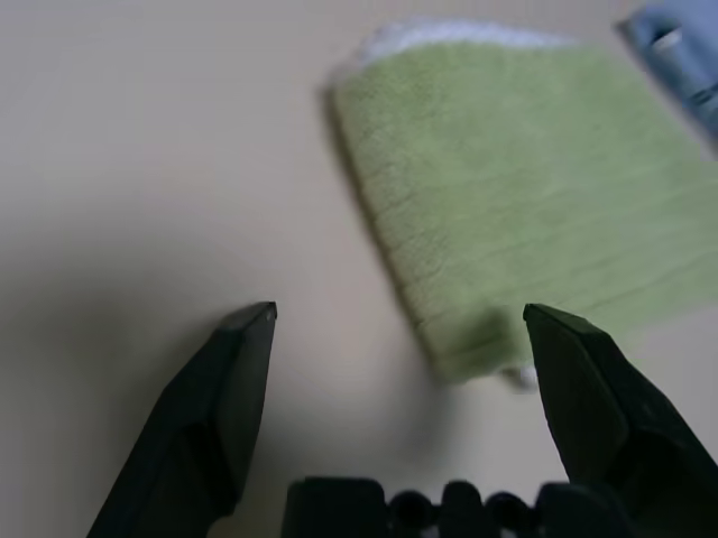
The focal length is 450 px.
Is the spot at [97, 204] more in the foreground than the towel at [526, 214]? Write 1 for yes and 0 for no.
1
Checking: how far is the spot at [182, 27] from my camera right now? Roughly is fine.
16 cm
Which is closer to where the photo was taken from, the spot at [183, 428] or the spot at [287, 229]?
the spot at [183, 428]
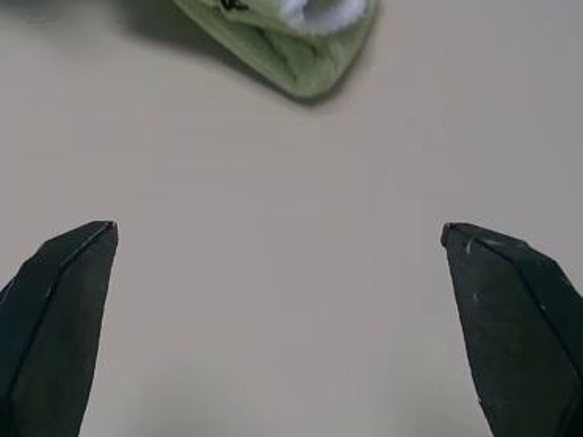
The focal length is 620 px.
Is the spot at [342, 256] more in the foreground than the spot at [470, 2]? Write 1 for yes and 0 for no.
1
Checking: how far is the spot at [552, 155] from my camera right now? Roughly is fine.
31 cm
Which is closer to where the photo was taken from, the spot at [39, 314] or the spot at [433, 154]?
the spot at [39, 314]
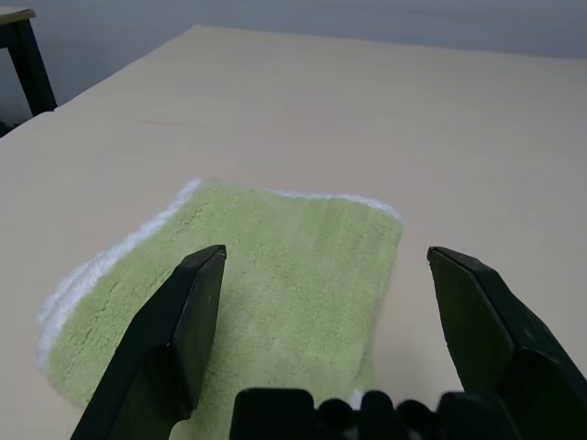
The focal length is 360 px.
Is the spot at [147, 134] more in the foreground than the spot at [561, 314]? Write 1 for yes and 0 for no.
0
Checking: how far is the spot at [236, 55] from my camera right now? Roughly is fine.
69 cm
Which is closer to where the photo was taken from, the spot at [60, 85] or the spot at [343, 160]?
the spot at [343, 160]
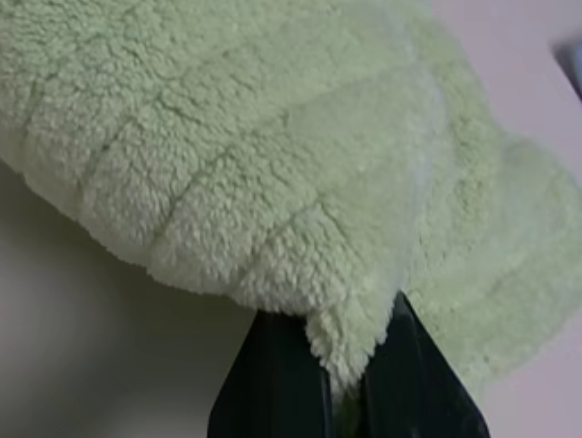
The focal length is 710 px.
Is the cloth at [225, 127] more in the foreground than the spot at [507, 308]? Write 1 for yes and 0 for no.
1
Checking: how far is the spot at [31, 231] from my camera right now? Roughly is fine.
16 cm
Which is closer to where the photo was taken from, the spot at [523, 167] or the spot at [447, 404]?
the spot at [447, 404]
